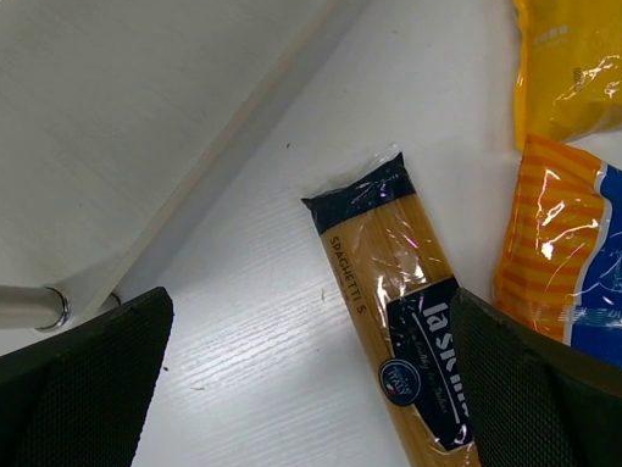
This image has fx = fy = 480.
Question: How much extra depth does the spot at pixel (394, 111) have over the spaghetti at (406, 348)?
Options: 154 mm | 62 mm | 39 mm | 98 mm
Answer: 62 mm

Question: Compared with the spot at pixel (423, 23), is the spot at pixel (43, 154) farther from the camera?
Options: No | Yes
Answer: No

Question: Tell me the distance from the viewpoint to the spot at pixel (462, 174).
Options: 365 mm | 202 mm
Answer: 365 mm

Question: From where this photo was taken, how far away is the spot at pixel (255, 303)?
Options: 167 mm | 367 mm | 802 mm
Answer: 367 mm

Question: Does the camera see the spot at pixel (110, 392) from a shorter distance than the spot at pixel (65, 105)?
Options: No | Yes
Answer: Yes

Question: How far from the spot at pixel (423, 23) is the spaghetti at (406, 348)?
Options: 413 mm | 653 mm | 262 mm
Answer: 262 mm

